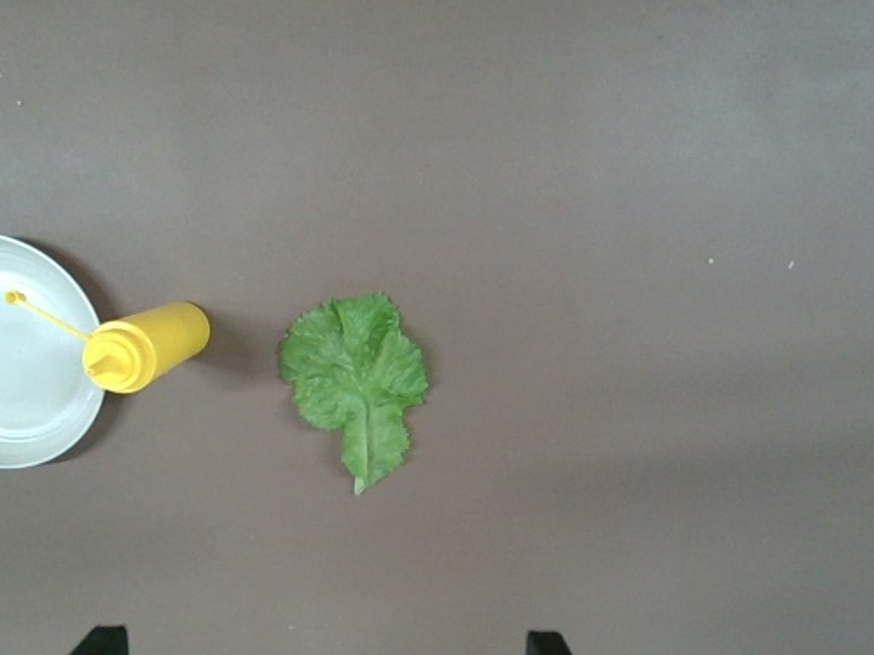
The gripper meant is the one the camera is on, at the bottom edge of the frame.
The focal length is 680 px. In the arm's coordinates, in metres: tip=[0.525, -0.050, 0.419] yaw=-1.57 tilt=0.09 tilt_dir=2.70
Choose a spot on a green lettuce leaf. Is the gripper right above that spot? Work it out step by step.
Green lettuce leaf: at (352, 367)
Going straight down, the gripper lands at: (379, 375)
Error right in the image ≈ -0.023 m
Error up in the image ≈ 0.007 m
Image right, in the arm's axes = (cos(yaw), sin(yaw)) = (cos(-1.57), sin(-1.57)) = (0.001, -1.000)
Image up, in the arm's axes = (-sin(yaw), cos(yaw)) = (1.000, 0.001)
Move = error right × image right + error up × image up = -0.023 × (0.001, -1.000) + 0.007 × (1.000, 0.001) = (0.007, 0.023) m
New position = tip + move = (0.525, -0.050) + (0.007, 0.023) = (0.532, -0.027) m
Distance to move = √(0.007² + 0.023²) = 0.024 m
Lined up (within 0.02 m)? 0.024 ≥ 0.02, so no
